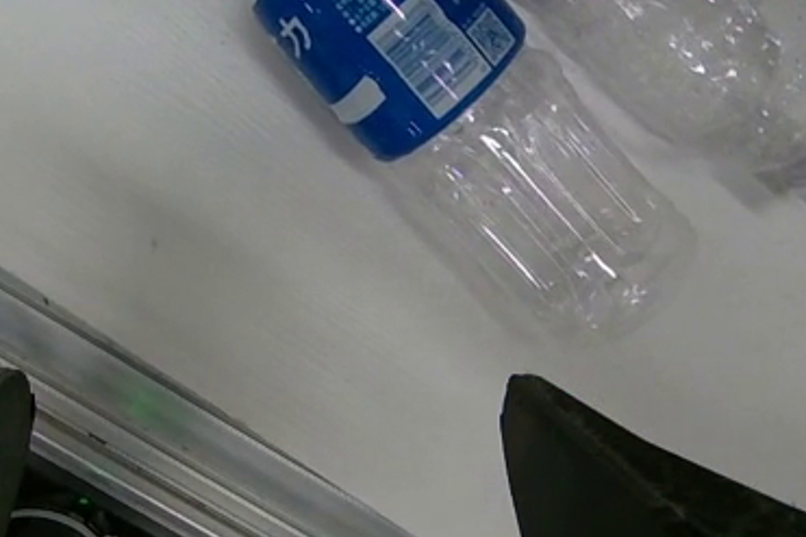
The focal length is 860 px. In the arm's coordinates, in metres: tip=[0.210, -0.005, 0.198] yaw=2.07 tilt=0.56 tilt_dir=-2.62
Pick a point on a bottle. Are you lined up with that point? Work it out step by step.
Bottle: pixel (489, 151)
Where the gripper would land: (290, 181)
Gap right in the picture ≈ 0.066 m
Gap up in the picture ≈ 0.020 m
Picture right, in the arm's axes = (cos(yaw), sin(yaw)) = (cos(2.07), sin(2.07)) = (-0.479, 0.878)
Picture up, in the arm's axes = (-sin(yaw), cos(yaw)) = (-0.878, -0.479)
Move = gap right * picture right + gap up * picture up = 0.066 * (-0.479, 0.878) + 0.020 * (-0.878, -0.479) = (-0.049, 0.048) m
Target = tip + move = (0.210, -0.005) + (-0.049, 0.048) = (0.161, 0.043) m
Distance to move = sqrt((-0.049)^2 + 0.048^2) = 0.069 m
Lined up (within 0.02 m)? 0.069 >= 0.02, so no
